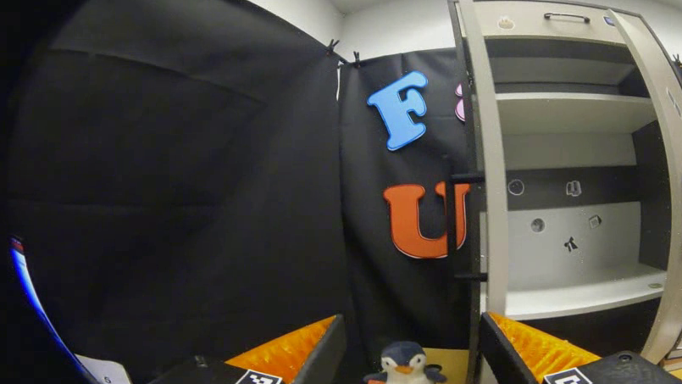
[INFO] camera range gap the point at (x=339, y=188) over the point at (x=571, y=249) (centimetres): 54
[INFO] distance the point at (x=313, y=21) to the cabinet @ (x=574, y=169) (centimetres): 159
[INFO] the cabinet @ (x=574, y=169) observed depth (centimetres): 48
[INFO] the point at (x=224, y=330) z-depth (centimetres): 60
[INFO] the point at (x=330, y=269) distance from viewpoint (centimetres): 94
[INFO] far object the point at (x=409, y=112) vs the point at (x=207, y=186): point at (x=409, y=112)
